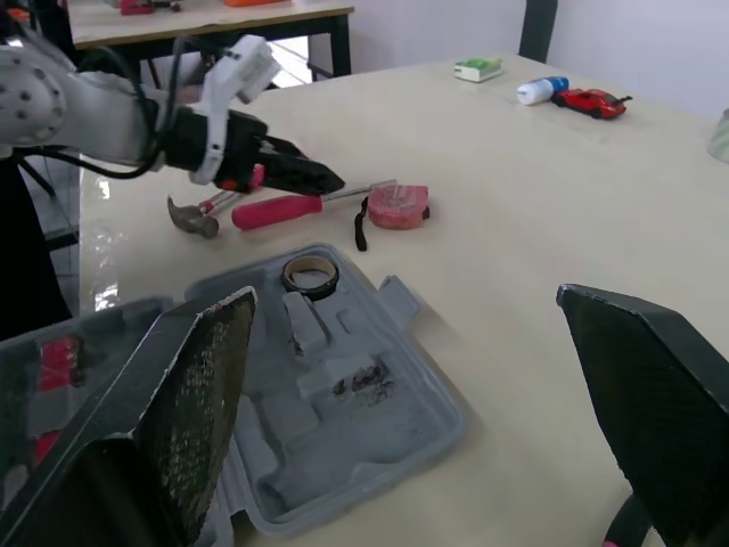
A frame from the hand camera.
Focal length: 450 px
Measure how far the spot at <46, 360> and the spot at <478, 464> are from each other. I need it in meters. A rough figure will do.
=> 0.27 m
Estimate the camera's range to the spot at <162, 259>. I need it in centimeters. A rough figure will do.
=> 40 cm
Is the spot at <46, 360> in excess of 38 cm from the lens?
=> no
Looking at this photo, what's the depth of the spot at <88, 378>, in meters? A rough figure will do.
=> 0.28 m
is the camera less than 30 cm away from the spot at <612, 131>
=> no
